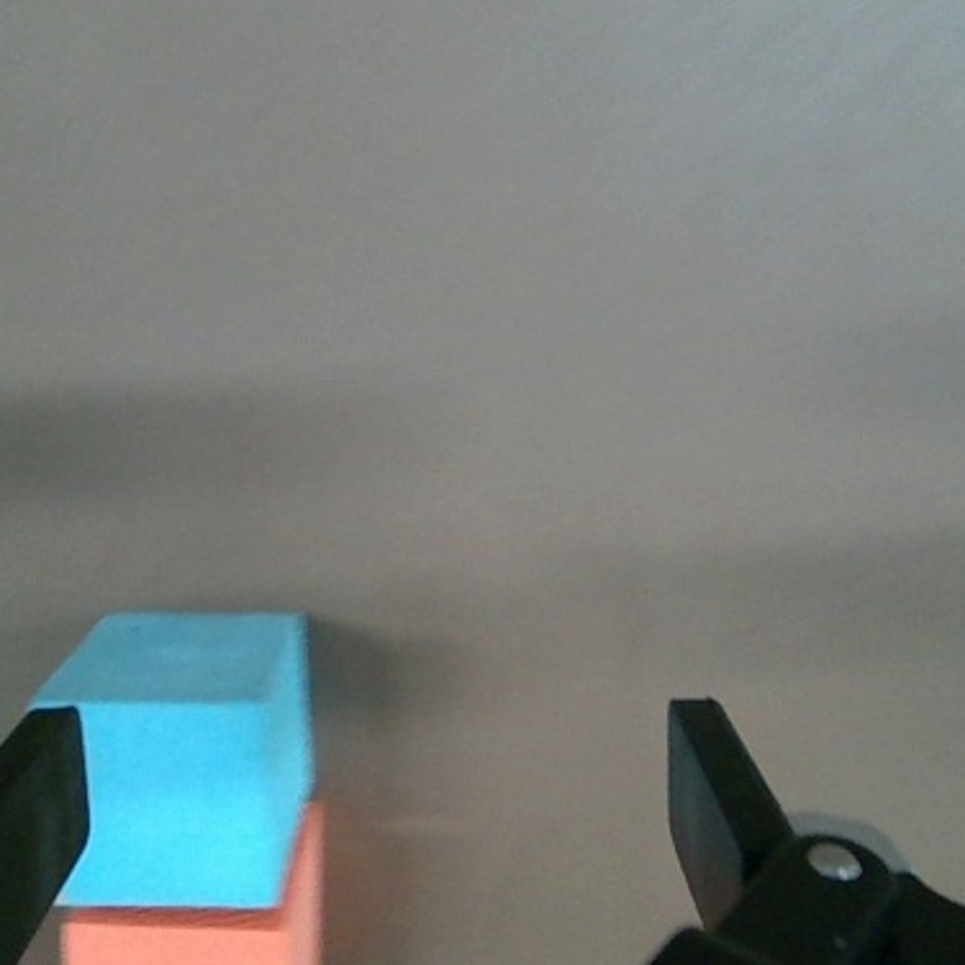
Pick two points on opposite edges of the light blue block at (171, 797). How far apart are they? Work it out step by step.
Physical size ≈ 8.0 cm
Opposite edges: (171, 614), (171, 904)
Size in the image = 904 - 614 = 290 px
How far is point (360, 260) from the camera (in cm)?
29.1
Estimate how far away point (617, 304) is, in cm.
29.0
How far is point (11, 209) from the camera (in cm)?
29.1
